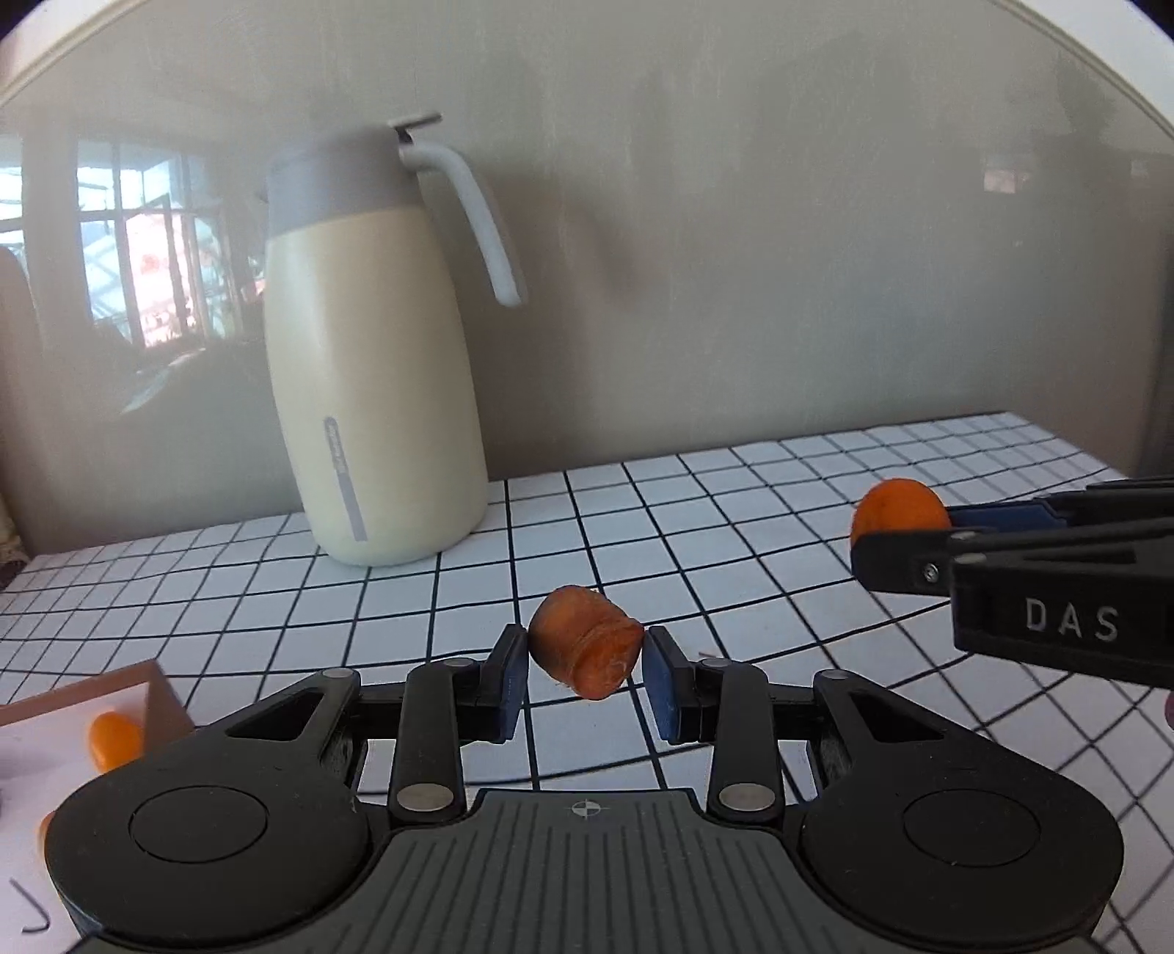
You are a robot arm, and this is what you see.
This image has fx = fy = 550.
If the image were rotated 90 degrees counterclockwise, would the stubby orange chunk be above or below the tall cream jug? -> Above.
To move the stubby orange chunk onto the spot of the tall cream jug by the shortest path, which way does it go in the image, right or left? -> Left.
